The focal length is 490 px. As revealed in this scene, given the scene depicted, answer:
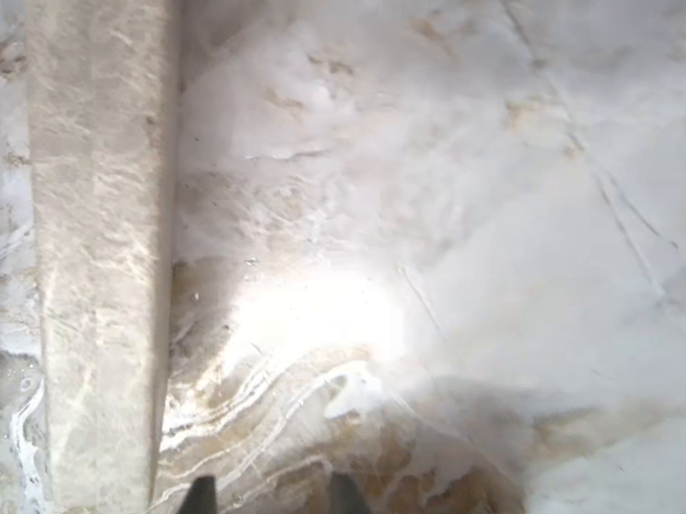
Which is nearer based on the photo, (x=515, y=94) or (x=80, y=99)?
(x=80, y=99)

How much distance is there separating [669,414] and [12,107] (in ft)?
0.908

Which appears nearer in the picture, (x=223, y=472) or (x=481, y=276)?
(x=481, y=276)

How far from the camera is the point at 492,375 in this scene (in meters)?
0.210

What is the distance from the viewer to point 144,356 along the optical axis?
13.4cm

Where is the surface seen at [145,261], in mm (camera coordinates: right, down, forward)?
(-52, 1, 124)

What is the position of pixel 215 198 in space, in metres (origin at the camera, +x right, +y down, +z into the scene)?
(-0.050, -0.021, 0.184)

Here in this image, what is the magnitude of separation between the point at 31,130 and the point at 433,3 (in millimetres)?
126

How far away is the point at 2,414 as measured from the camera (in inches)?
8.76

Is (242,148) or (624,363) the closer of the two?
(242,148)

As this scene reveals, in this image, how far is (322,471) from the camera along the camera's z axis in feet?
0.753

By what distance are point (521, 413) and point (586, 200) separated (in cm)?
8.4

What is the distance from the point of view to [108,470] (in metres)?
0.147

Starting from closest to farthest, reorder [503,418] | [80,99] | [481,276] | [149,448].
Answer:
[80,99] < [149,448] < [481,276] < [503,418]

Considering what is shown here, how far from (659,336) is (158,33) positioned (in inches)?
7.80

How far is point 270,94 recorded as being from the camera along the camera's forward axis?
0.170 m

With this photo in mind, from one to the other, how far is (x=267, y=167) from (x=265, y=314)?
0.057 meters

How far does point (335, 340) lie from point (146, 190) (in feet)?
0.358

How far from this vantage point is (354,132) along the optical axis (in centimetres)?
17.5

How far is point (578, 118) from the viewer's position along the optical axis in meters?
0.174

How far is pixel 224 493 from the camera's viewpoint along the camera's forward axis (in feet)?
0.772

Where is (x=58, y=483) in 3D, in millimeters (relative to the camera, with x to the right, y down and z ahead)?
(-88, 65, 147)

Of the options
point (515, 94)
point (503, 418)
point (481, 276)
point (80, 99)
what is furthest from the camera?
point (503, 418)
